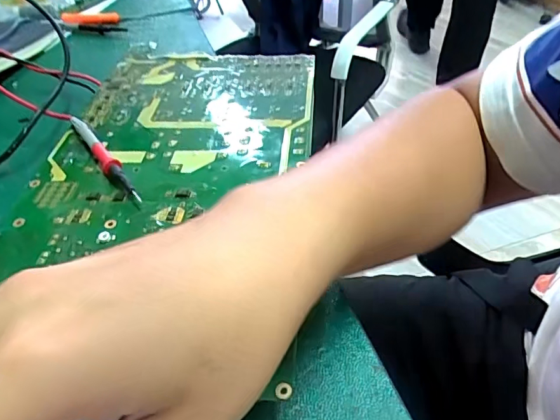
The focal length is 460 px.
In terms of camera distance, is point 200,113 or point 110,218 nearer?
point 110,218

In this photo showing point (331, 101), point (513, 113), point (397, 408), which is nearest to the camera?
point (397, 408)

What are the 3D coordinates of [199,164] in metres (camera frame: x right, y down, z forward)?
(-0.058, -0.033, 0.332)

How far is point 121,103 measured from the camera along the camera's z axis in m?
0.40

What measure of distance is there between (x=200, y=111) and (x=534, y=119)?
247 mm

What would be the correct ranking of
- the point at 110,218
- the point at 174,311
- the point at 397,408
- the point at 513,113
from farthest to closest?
the point at 110,218 → the point at 513,113 → the point at 397,408 → the point at 174,311

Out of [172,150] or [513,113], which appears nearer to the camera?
[513,113]

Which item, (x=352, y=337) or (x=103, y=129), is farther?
(x=103, y=129)

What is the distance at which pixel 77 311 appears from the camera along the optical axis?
12.2 centimetres

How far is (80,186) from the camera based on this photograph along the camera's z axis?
1.055 ft

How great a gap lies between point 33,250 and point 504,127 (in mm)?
288

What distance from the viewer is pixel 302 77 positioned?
41.6 centimetres

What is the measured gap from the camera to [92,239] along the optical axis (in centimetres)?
28.1

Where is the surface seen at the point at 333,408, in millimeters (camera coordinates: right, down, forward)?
(27, 102, 237)

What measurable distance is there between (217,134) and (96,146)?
89mm

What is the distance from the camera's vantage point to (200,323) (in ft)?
0.43

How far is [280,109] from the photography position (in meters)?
0.38

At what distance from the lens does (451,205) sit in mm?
277

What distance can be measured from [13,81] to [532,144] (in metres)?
0.52

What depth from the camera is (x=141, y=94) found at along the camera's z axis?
0.41m

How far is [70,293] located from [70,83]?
0.40 metres

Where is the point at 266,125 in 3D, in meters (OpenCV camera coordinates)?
(-0.010, -0.066, 0.362)
